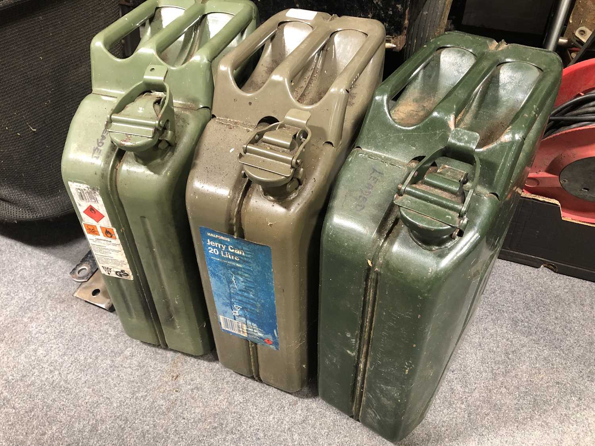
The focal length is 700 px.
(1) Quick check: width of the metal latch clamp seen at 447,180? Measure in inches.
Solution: About 2.6 inches.
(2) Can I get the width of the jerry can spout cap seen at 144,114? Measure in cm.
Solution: About 6.9 centimetres.
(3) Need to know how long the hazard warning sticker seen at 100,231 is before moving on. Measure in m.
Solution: About 0.131 metres.
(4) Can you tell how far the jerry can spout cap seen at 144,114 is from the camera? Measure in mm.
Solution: About 761 millimetres.
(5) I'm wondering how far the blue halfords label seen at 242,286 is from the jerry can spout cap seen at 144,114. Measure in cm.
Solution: About 23.0 centimetres.
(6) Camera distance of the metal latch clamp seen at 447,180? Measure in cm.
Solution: About 68.4 centimetres.
